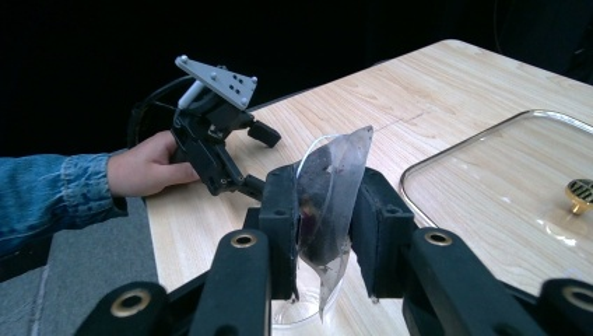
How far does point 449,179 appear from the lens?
0.33 metres

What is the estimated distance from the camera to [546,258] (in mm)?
256

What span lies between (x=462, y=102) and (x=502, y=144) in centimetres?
9.6

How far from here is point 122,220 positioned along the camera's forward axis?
1.26 meters

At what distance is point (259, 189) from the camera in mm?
317

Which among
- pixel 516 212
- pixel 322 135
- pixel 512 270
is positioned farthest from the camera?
pixel 322 135

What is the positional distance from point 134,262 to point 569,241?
47.96 inches

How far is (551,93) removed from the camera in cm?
41.7

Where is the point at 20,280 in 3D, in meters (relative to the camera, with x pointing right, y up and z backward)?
(-1.020, -0.414, -1.120)

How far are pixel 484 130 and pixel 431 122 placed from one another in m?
0.06

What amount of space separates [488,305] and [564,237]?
0.988 ft

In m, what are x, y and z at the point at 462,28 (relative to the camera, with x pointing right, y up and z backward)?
(0.775, 0.651, -1.398)

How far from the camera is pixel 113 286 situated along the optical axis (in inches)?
41.39

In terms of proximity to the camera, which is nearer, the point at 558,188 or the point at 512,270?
the point at 512,270

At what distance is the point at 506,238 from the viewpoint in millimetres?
274

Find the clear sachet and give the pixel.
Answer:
(329, 203)

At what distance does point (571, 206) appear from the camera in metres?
0.29

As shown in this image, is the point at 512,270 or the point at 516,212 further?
the point at 516,212
